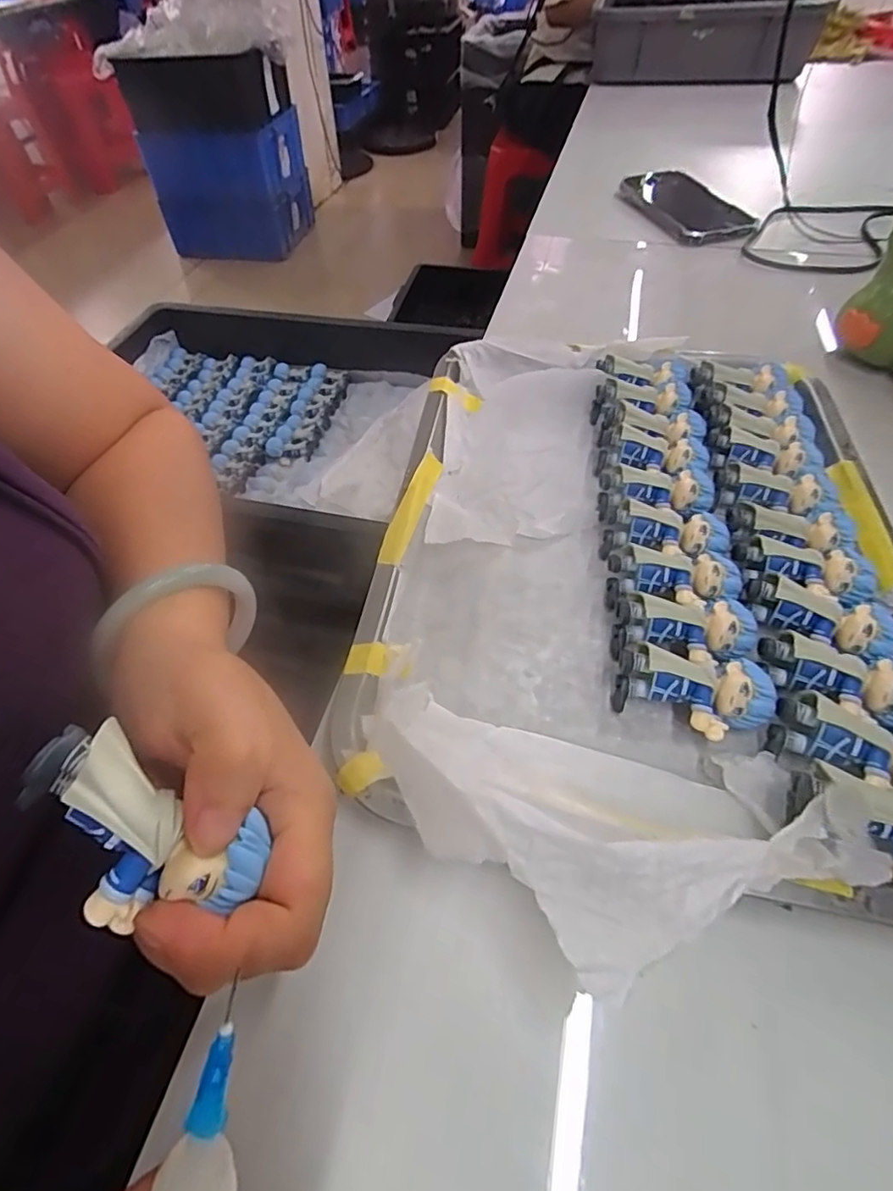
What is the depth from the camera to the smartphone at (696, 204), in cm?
62.8
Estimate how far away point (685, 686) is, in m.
0.23
